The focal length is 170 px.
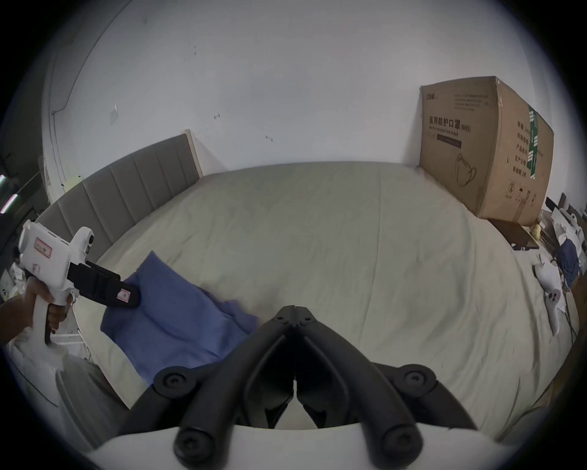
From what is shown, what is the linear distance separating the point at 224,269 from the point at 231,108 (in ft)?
3.41

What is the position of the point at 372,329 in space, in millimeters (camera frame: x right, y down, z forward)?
(113, 135, 210)

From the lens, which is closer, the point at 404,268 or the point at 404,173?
the point at 404,268

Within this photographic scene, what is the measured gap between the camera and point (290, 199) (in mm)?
568

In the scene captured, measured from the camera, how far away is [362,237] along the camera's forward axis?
371 mm

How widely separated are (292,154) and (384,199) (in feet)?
2.26

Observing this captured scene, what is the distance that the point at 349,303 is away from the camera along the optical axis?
0.25 metres

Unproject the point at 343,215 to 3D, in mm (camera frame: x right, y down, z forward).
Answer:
(135, -52, 451)

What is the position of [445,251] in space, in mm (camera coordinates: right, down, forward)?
(344, 35, 292)

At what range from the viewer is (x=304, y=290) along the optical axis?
28.3cm

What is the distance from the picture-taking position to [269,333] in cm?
7.7

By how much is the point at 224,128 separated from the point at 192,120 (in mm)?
285

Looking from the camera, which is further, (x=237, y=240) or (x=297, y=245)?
(x=237, y=240)

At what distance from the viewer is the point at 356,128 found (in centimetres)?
82.2

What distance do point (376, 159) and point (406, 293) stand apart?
2.988 feet

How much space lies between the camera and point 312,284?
290 millimetres

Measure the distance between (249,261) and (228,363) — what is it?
307 mm

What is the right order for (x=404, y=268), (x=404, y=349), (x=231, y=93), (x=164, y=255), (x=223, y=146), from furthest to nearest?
(x=223, y=146) > (x=231, y=93) > (x=164, y=255) > (x=404, y=268) > (x=404, y=349)

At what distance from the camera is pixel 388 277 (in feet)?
0.91

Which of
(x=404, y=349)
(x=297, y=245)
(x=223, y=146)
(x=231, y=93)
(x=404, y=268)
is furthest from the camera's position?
(x=223, y=146)

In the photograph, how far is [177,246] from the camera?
0.43m

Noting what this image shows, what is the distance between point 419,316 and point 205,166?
4.652ft

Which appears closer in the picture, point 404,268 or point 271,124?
point 404,268
